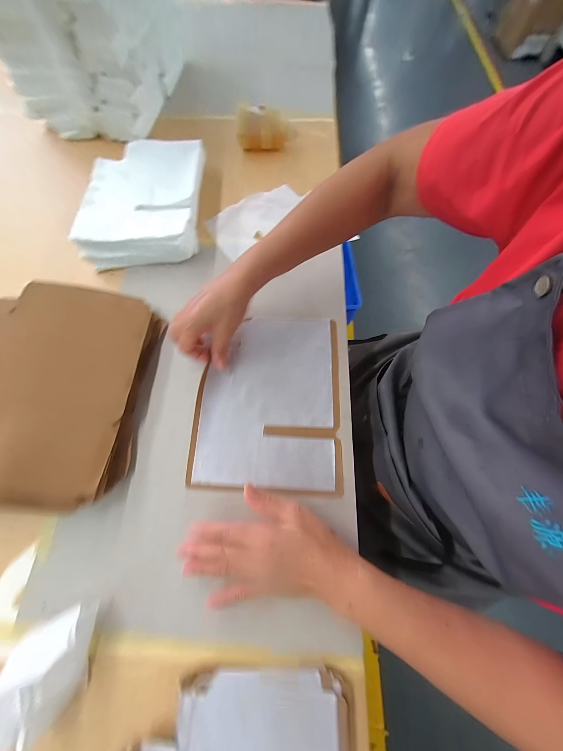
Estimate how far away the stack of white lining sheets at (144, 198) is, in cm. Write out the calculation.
Edge pixels: (70, 231), (197, 231)
Real span ≈ 22.1 cm
Span in pixels = 197 - 70 = 127 px
Focal length ≈ 250 px
Depth = focal length × real span / span in pixels = 250 × 22.1 / 127 = 43.5 cm
